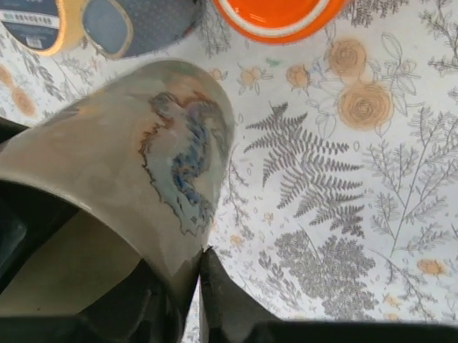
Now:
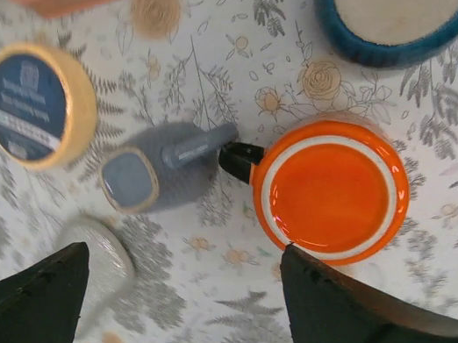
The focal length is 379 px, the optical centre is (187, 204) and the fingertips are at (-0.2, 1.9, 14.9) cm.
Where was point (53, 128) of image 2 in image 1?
[49, 7]
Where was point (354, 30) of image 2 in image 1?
out of view
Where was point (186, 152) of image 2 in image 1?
out of view
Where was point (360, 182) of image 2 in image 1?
out of view
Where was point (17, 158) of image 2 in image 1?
[38, 50]
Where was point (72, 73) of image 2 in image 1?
out of view
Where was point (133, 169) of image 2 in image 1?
[106, 12]
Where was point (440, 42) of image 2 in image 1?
out of view
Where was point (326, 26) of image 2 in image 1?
out of view
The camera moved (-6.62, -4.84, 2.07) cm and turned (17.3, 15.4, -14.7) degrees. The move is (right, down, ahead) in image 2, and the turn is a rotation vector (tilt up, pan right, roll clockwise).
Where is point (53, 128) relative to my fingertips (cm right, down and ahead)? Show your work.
Match in image 1: (49, 7)
Lens distortion: small
Corrected for the turn = (49, 7) rotated by (-17.3, -15.4, 14.7) degrees = (-12, 81)
Disparity in x = -12 - 53 = -65 px
Pixels from centre = -12 - 187 = -199 px
Depth = (focal length * move right - pixels from centre * move ahead) / disparity = (379 * (-6.62) - (-199) * 2.07) / (-65) = (-2508.98 - (-411.93)) / (-65) = -2097.05 / (-65) = 32.3 cm
Right of the camera ~ -11.6 cm
Down from the camera ~ -6.6 cm
From the fingertips = (right, down, depth) - fingertips = (-11.6, -6.6, 32.3) - (-0.2, 1.9, 14.9) = (-11.4, -8.5, 17.4) cm
Is that point where the fingertips would close? no
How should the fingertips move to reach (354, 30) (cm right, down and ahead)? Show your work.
Match in image 1: out of view, so can't triangulate
Depth ~ 19.8 cm
Right of the camera = (x - centre x) * depth / focal length = (354 - 187) * 19.8 / 379 = 8.7 cm
Down from the camera = (y - centre y) * depth / focal length = (30 - 204) * 19.8 / 379 = -9.1 cm
From the fingertips = (right, down, depth) - fingertips = (8.7, -9.1, 19.8) - (-0.2, 1.9, 14.9) = (8.9, -11.0, 4.9) cm
Is that point where the fingertips would close? no
